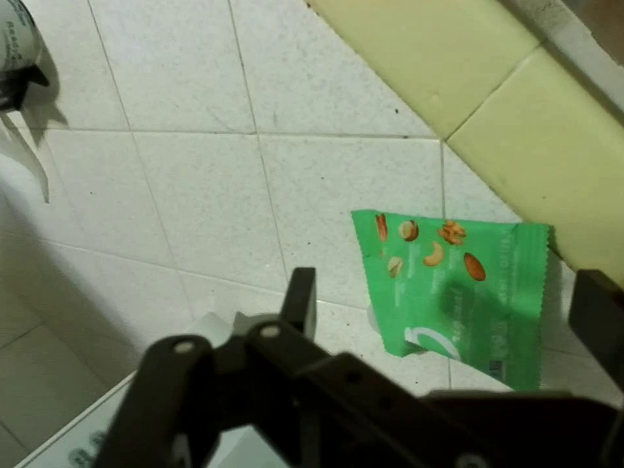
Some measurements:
Let me know whether the green packet exceeds 3 cm in width.
Answer: Yep.
What depth would a depth sensor at the camera report for the green packet?
Answer: ~23.2 cm.
